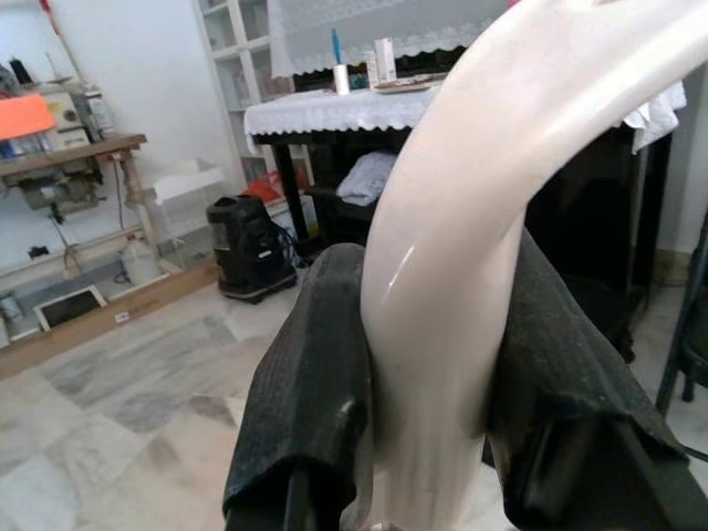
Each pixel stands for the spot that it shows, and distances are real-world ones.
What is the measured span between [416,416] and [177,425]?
4.215ft

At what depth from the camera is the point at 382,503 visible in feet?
0.251

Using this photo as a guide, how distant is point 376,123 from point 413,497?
51.76 inches

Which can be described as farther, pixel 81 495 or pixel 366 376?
pixel 81 495

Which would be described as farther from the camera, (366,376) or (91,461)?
(91,461)

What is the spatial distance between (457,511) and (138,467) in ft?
3.987

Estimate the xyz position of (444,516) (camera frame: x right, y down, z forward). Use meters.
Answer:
(0.017, 0.050, 0.085)

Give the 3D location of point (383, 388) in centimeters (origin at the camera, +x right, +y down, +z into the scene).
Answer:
(0.4, 2.0, 6.6)

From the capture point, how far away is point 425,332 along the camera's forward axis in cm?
6.0

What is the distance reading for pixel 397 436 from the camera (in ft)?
0.234

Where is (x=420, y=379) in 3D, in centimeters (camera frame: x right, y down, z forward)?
(0.9, 1.8, 6.4)

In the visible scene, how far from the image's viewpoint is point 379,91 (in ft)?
4.242

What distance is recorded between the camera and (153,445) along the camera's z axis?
1.130m

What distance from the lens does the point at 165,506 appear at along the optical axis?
3.171ft

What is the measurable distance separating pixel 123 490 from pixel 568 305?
1231 millimetres

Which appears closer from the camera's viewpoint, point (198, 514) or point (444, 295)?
point (444, 295)

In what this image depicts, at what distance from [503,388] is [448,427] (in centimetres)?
1.3

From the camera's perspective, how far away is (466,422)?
7.0 cm

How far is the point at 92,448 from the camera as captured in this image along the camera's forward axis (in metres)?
1.153

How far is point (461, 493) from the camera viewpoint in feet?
0.279
